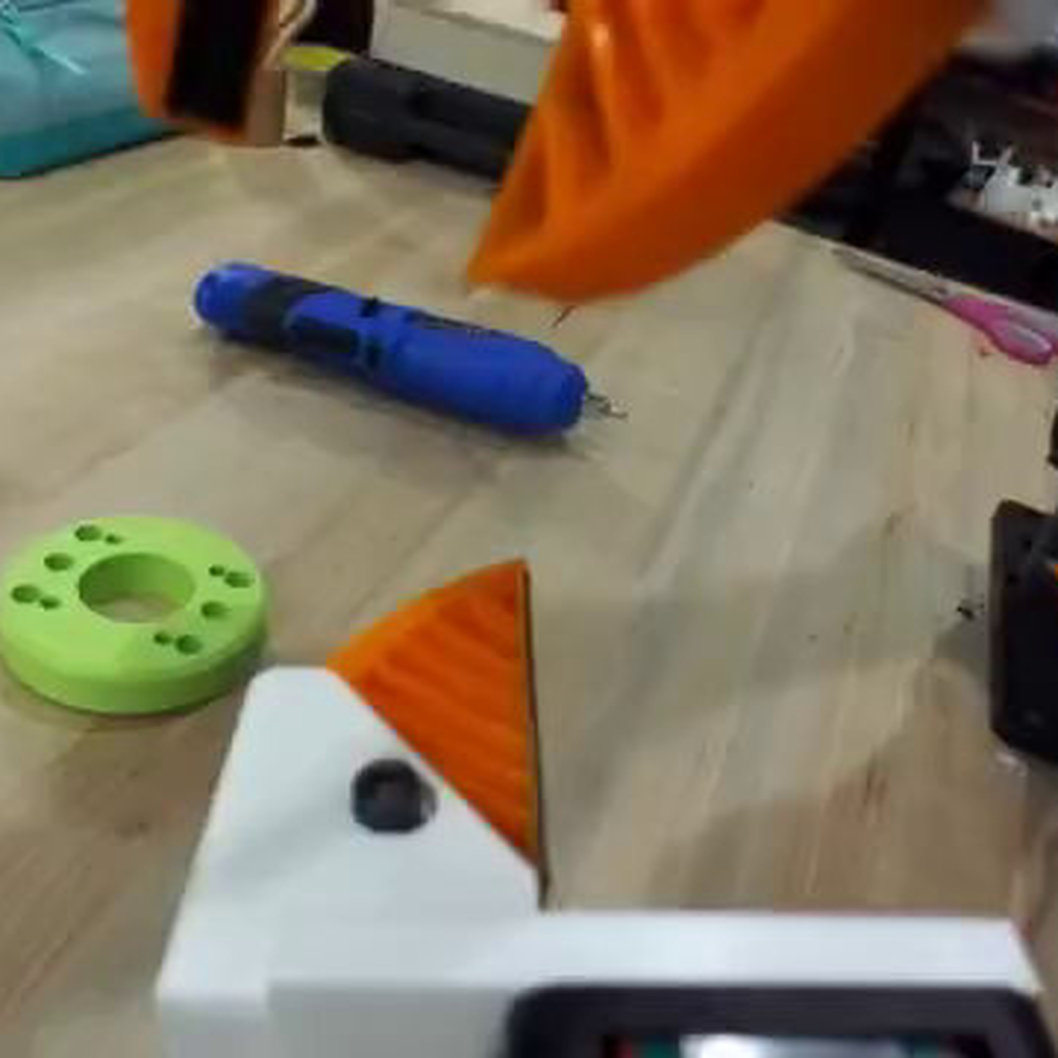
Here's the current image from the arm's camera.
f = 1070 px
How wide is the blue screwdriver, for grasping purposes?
4.3 cm.
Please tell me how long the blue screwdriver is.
23.5 cm.
